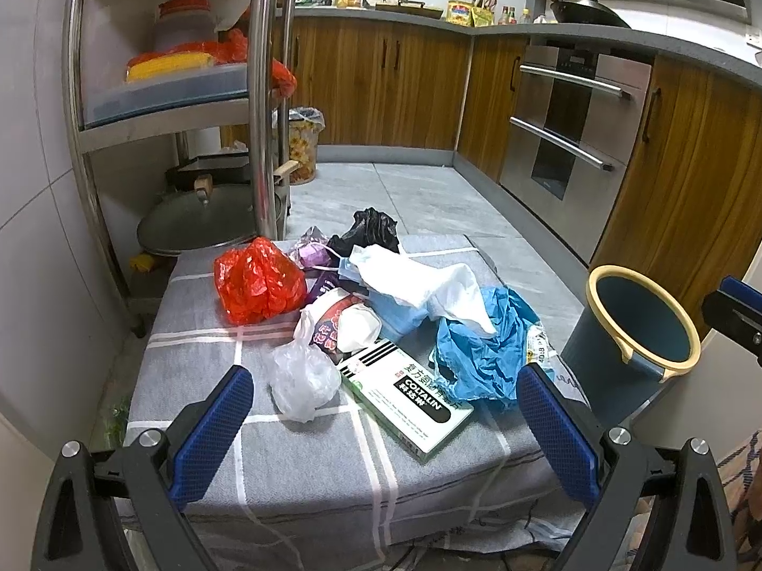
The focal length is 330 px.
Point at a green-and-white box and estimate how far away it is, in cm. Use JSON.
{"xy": [413, 404], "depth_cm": 29.1}
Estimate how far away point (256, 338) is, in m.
0.363
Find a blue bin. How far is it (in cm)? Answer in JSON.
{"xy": [642, 335], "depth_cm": 44.0}
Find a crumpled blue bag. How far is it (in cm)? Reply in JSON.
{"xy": [482, 356], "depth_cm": 31.7}
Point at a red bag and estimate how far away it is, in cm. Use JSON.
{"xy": [258, 282], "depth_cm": 33.4}
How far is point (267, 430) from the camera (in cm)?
27.1
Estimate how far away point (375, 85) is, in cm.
136.5
